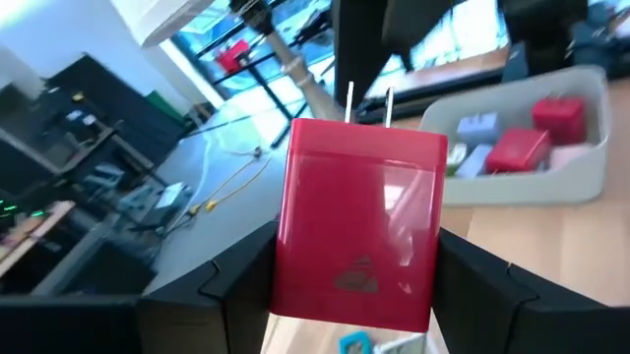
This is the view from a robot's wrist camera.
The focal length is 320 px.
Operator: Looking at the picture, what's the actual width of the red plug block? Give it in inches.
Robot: 1.7 inches
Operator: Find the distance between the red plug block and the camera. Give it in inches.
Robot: 3.5 inches
